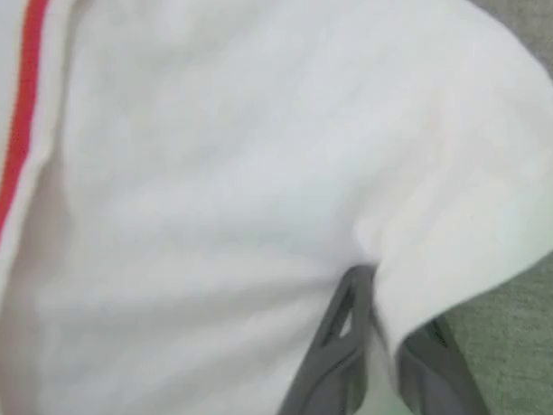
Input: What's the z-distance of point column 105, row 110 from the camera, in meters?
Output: ~0.102 m
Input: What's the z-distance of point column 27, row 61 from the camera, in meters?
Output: ~0.104 m
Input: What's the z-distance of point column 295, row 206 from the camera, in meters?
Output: ~0.091 m
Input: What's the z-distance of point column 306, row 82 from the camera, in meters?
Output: ~0.096 m
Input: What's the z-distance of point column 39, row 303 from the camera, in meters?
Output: ~0.099 m
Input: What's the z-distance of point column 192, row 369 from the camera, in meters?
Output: ~0.093 m
